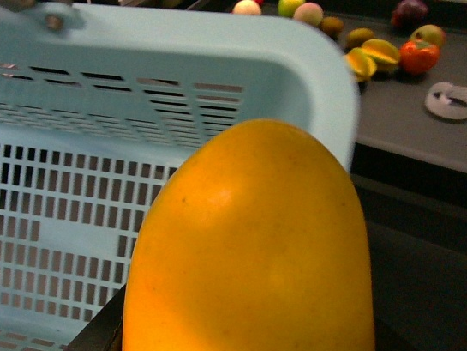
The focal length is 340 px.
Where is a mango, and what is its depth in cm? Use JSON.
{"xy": [252, 275], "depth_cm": 6.1}
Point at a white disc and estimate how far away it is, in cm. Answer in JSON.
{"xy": [446, 99], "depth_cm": 73.6}
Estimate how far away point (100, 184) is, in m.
0.346
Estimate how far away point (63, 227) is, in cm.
35.1
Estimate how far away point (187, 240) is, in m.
0.064
